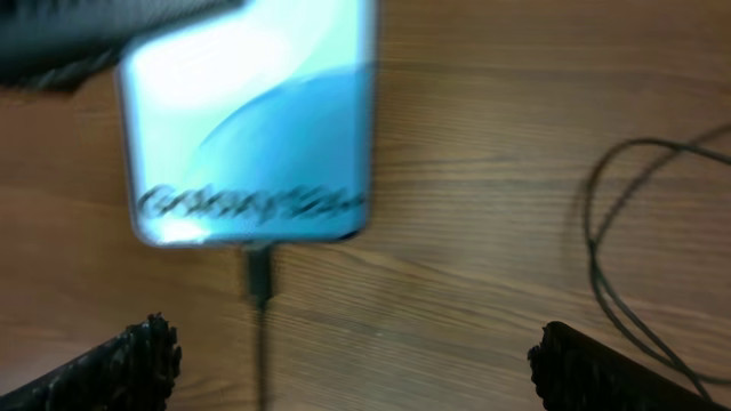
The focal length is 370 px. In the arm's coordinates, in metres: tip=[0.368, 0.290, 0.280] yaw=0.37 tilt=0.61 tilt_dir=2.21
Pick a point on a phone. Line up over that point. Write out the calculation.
Phone: at (247, 86)
Going straight down, the gripper lands at: (414, 282)
Gap right in the image ≈ -0.035 m
Gap up in the image ≈ 0.072 m
Image right, in the arm's axes = (cos(yaw), sin(yaw)) = (cos(0.37), sin(0.37)) = (0.932, 0.362)
Image up, in the arm's axes = (-sin(yaw), cos(yaw)) = (-0.362, 0.932)
Move = gap right × image right + gap up × image up = -0.035 × (0.932, 0.362) + 0.072 × (-0.362, 0.932) = (-0.059, 0.054) m
Goal = tip + move = (0.368, 0.290) + (-0.059, 0.054) = (0.309, 0.344) m
Distance to move = √((-0.059)² + 0.054²) = 0.080 m
Already lined up (within 0.02 m)? 0.080 ≥ 0.02, so no
